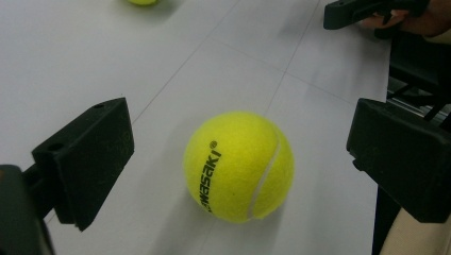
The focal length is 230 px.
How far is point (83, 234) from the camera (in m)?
0.142
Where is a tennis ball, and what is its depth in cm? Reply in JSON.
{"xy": [238, 162], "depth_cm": 11.5}
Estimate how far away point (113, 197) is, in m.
0.155
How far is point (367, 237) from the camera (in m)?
0.168
